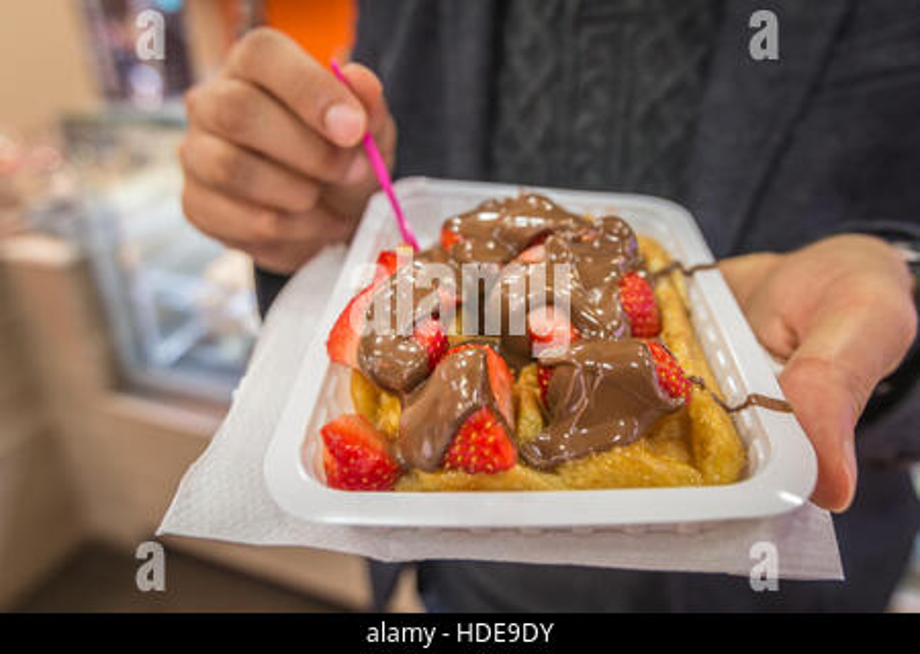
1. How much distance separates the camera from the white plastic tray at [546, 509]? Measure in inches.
7.3 in, roughly.
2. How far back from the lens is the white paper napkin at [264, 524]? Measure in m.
Approximately 0.203 m.
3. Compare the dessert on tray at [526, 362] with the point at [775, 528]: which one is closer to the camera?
The closer one is the point at [775, 528].
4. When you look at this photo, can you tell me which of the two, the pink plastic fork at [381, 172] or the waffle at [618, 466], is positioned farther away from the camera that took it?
the pink plastic fork
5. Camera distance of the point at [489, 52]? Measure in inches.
The camera is 12.9 in from the point at [489, 52].
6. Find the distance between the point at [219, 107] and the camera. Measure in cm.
I'd estimate 26.7 cm.
